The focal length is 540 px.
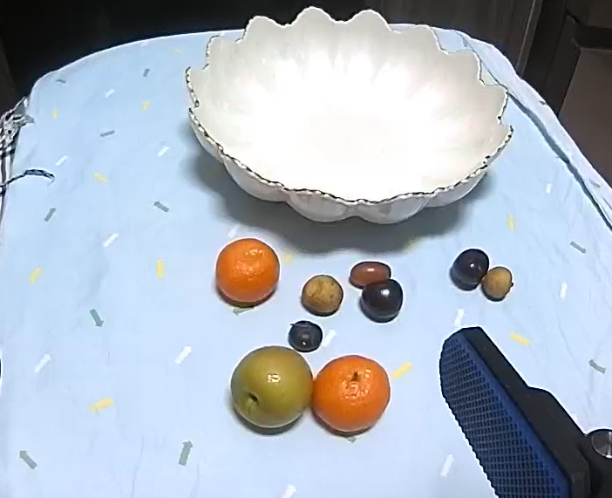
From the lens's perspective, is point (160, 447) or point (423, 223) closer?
point (160, 447)

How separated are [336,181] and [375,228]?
0.055m

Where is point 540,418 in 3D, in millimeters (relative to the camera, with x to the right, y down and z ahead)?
(40, 29, 81)

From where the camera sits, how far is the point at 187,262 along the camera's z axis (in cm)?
39.2

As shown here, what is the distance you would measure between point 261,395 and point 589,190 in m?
0.363

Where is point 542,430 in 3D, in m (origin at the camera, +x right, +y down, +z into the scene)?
(0.039, 0.030, 0.078)

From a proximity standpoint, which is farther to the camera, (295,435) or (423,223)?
(423,223)

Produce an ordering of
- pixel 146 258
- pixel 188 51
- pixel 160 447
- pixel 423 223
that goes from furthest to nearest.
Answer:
pixel 188 51, pixel 423 223, pixel 146 258, pixel 160 447

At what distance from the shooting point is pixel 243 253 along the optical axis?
0.361 m

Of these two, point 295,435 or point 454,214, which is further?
point 454,214

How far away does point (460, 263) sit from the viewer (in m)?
0.388

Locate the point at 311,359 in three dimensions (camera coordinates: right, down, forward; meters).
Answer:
(0.005, 0.073, 0.349)

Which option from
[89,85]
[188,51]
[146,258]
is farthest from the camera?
[188,51]

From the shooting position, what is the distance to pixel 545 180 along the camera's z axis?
472 mm

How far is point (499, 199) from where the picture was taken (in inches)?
17.87

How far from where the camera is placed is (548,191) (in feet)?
1.516

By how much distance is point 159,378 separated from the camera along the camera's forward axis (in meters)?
0.329

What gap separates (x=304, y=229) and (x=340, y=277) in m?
0.053

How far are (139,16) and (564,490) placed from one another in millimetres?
821

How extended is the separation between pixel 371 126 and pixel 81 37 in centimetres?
52.2

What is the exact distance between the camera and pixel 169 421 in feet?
1.017

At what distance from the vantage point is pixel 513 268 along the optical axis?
0.407 meters

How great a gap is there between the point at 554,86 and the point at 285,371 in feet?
2.622
